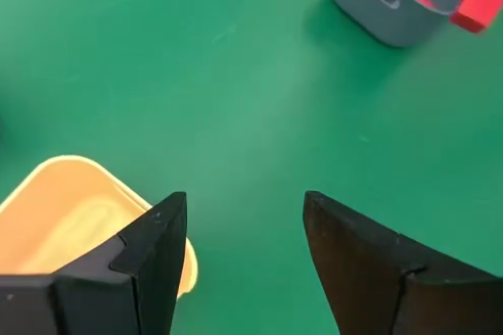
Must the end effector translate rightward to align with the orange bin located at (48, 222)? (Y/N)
N

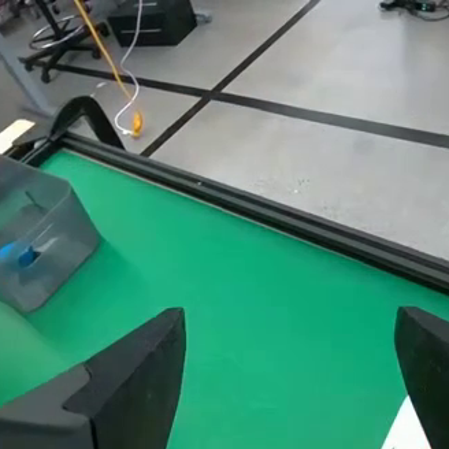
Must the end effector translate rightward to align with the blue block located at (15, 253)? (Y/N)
N

